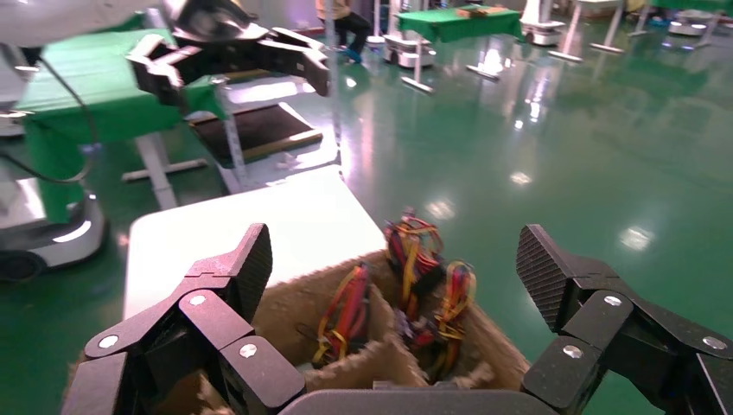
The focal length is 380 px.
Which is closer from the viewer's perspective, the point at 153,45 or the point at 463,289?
the point at 153,45

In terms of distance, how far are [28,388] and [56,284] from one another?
20.41 inches

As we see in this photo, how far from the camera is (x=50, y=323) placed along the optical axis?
1.47 m

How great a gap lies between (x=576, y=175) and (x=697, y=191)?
66.6cm

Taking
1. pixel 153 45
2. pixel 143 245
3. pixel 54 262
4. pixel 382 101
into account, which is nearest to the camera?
pixel 153 45

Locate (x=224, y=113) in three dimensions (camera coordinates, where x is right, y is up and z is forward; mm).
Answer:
(-504, 341, 1305)

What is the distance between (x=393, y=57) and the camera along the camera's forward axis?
177.36 inches

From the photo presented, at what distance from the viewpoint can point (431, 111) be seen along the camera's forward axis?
326.5 centimetres

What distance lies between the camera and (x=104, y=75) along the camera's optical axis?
53.56 inches

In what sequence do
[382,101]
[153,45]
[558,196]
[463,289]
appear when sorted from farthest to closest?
[382,101]
[558,196]
[463,289]
[153,45]

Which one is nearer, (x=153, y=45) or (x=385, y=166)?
(x=153, y=45)

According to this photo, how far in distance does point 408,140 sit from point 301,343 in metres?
2.47

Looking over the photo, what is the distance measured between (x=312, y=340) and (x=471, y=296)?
0.21 metres

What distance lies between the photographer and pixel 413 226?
50.0 cm

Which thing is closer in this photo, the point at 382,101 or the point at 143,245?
the point at 143,245

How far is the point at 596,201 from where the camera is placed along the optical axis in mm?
2173

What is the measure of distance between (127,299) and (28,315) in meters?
1.15

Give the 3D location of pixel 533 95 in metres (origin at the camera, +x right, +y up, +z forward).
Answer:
(1.562, 1.106, 3.566)

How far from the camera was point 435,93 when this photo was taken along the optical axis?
363.6 centimetres

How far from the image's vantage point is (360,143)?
2.78 m

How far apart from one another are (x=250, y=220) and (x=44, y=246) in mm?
1235

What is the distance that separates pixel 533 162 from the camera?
8.283 feet

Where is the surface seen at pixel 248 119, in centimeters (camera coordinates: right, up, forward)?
(-64.1, 48.8, 199.4)
